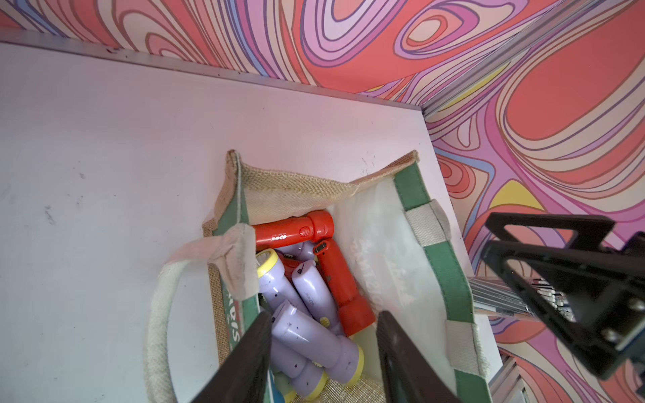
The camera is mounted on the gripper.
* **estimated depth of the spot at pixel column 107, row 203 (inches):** 11
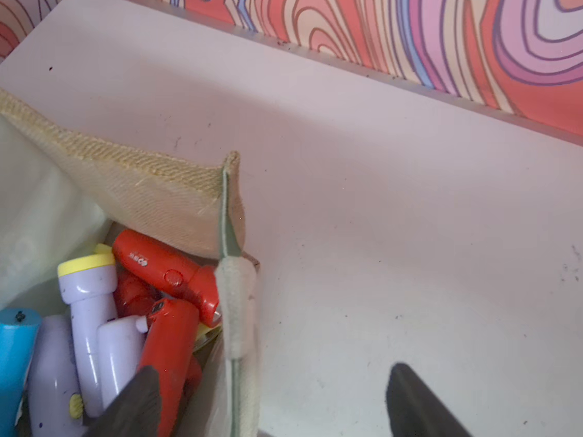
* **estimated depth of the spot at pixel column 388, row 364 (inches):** 15
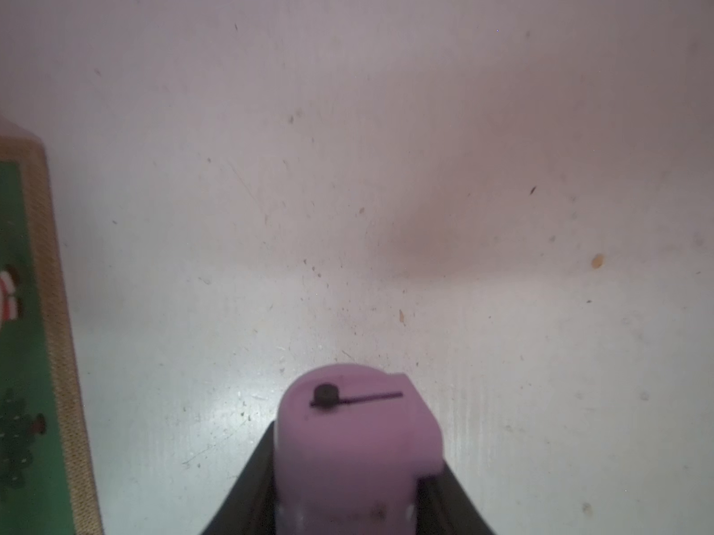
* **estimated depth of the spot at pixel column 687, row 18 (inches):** 6
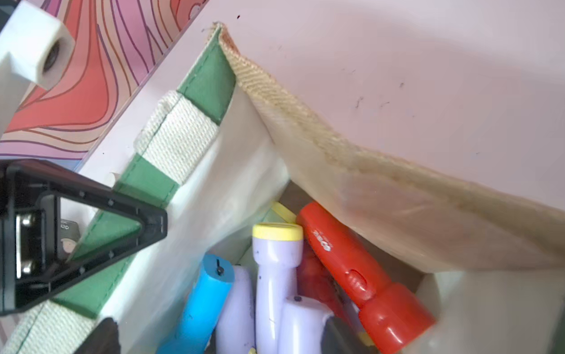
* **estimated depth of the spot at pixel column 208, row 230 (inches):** 10
